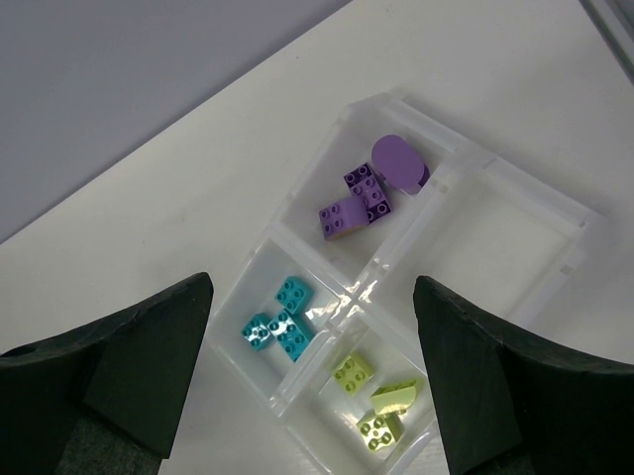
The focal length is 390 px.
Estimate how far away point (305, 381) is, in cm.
35.8
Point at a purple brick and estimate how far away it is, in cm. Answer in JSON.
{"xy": [344, 217], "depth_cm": 40.7}
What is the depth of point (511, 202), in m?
0.366
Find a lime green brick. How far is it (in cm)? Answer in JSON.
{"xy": [381, 430], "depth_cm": 38.4}
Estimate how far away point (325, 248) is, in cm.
42.5
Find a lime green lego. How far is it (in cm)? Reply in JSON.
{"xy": [353, 373], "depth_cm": 40.3}
